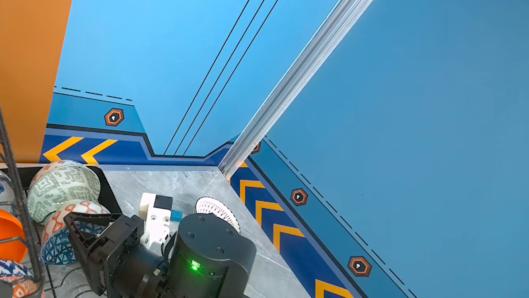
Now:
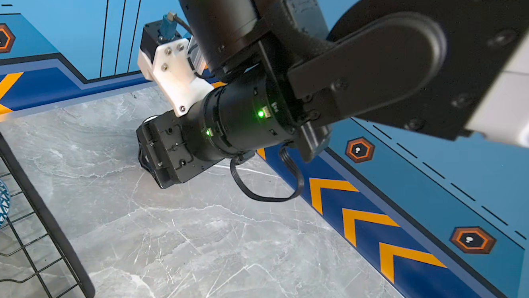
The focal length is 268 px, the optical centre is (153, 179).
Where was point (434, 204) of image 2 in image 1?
out of view
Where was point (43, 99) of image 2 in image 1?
[121, 160]
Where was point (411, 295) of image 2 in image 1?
out of view
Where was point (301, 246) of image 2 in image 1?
out of view
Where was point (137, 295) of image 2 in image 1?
out of view
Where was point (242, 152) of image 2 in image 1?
moved
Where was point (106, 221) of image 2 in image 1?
hidden
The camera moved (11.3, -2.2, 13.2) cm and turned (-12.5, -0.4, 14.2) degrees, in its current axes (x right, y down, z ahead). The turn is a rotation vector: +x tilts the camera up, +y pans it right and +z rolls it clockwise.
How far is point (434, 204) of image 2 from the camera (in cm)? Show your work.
In image 1: out of view, so can't triangulate
Estimated depth ≈ 44.3 cm
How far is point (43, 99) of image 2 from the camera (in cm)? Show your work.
In image 1: (121, 160)
Lens distortion: small, but non-square pixels can throw off triangulation
Estimated depth ≈ 53.2 cm
